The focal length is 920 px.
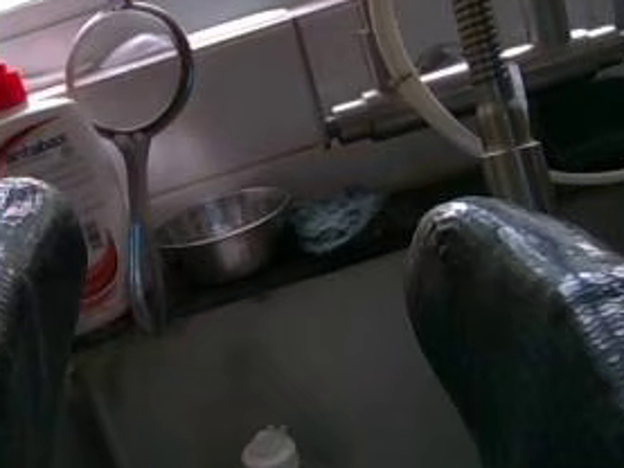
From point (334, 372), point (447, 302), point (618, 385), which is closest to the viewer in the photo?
point (618, 385)

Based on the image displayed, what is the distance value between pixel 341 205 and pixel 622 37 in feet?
0.618

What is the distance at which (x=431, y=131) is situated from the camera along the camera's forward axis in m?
0.554

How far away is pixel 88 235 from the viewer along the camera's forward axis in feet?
1.669

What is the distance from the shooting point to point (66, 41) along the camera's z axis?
60.8cm

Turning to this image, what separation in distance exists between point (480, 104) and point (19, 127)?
25.8cm

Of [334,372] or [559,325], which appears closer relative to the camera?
[559,325]

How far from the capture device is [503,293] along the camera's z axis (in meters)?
0.085

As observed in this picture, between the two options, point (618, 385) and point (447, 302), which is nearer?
point (618, 385)

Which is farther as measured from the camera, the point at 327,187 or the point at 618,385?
the point at 327,187

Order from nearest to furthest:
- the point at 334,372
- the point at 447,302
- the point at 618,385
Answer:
the point at 618,385 < the point at 447,302 < the point at 334,372

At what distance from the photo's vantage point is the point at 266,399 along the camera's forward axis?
55.2 cm

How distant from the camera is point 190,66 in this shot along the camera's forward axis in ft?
1.695

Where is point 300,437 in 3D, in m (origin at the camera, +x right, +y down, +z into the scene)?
(-0.008, 0.124, 0.563)

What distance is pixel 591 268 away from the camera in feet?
0.248

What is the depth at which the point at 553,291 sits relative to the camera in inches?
2.99

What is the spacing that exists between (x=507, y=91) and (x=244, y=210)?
23.8 centimetres

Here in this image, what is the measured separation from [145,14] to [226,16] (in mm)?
114

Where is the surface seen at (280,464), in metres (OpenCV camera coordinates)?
(-0.018, 0.121, 0.485)

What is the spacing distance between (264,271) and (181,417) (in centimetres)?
10.3

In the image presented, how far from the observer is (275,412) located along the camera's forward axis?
555mm

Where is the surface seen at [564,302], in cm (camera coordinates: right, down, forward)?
(1.9, 0.5, 7.4)
